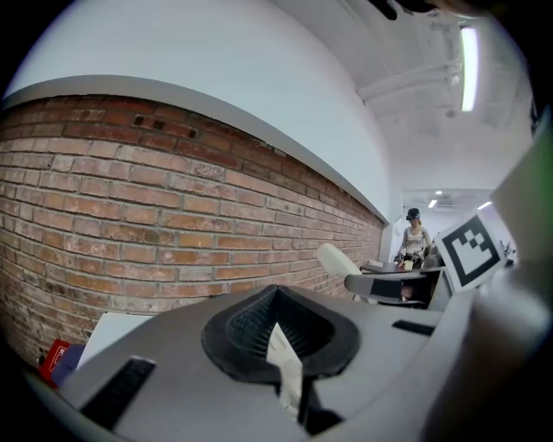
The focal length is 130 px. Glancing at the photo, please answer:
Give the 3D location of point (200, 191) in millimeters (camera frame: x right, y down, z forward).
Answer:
(-253, -98, 389)

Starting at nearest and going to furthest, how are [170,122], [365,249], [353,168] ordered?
[170,122], [353,168], [365,249]

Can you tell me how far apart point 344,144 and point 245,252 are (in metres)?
0.837

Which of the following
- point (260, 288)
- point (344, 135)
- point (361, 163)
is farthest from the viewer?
point (361, 163)

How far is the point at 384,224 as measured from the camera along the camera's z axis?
209.7 cm

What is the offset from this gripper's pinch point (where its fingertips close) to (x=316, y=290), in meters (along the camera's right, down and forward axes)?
(0.265, 0.425, 0.701)

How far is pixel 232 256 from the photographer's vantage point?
18.36 inches

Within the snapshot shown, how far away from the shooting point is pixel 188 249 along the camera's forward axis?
0.373 m

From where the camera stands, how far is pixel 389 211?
6.199ft

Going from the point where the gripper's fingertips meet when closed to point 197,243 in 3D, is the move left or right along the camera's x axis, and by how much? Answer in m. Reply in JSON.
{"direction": "left", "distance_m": 0.270}

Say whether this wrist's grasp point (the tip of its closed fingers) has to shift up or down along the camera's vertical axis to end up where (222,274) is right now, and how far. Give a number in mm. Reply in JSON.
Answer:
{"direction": "down", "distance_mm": 144}

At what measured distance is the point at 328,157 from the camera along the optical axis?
1.900 ft

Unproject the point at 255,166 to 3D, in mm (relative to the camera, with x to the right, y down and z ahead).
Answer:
(-87, -223, 505)

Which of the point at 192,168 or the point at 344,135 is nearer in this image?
the point at 192,168

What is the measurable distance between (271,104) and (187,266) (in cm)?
62.8

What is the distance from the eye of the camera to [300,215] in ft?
2.204

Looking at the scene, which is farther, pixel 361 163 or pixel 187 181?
pixel 361 163

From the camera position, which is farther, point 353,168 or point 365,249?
point 365,249

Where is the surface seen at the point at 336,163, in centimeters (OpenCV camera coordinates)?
(31.8, -30.6, 62.8)

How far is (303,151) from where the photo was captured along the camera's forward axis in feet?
1.650

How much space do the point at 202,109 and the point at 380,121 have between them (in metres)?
2.885

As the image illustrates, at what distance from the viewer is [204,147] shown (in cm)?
38.2

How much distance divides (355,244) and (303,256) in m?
0.793

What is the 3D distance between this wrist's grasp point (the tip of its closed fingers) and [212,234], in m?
0.384

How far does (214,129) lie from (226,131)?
0.153ft

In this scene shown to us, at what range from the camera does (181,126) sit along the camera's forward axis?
325 mm

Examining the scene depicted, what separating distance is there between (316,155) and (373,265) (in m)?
1.598
